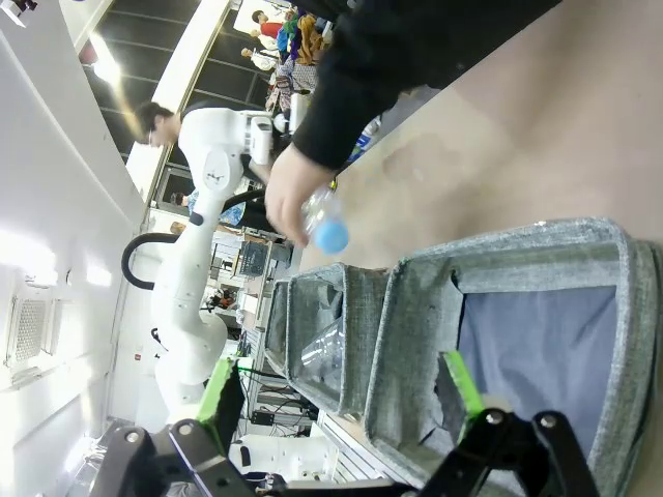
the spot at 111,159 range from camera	3.6 m
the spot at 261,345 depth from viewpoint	2.4 m
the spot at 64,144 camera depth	2.4 m
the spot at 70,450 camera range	3.2 m
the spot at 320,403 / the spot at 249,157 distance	0.5 m
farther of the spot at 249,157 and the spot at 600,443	the spot at 249,157
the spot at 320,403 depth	0.6 m
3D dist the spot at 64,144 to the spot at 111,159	1.2 m
